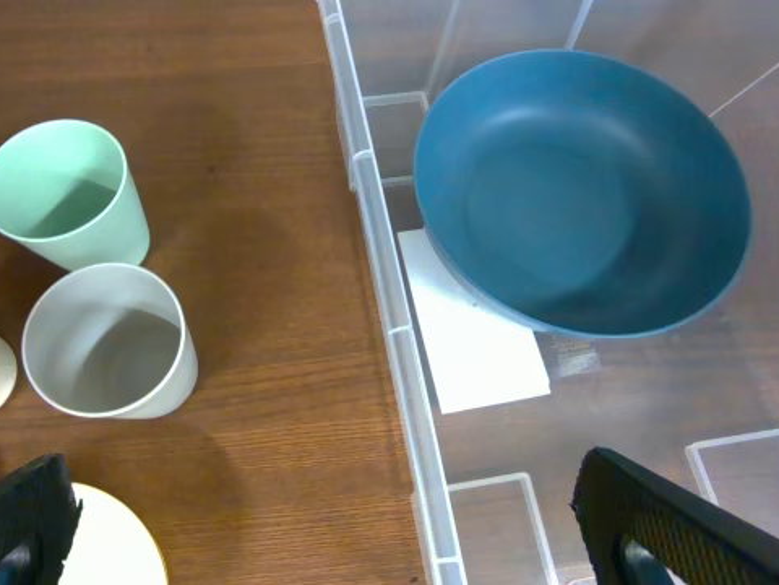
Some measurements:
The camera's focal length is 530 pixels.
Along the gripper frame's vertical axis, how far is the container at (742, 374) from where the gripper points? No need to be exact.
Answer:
Down 12 cm
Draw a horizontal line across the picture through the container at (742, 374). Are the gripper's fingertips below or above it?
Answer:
Below
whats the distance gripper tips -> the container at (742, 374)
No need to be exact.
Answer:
About 36 cm
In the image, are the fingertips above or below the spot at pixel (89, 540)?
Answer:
Above
